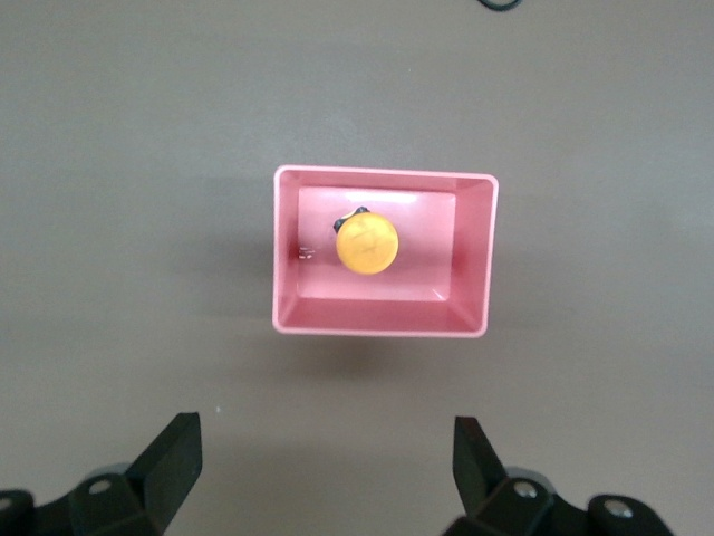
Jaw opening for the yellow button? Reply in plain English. I'd put it at 1.5 in.
